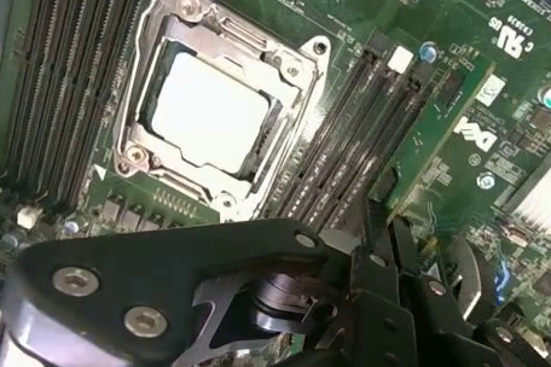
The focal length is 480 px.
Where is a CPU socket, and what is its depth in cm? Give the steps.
Position in the image: (218, 103)
Endpoints: (181, 192), (245, 20)
Size in the image = sqrt((245 - 181)**2 + (192 - 20)**2) = 184 px
Real size ~ 8.2 cm
Depth = focal length * real size / size in the image = 480 * 8.2 / 184 = 21.4 cm
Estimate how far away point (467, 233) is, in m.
0.232
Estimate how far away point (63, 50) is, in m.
0.200
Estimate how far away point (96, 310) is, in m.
0.071
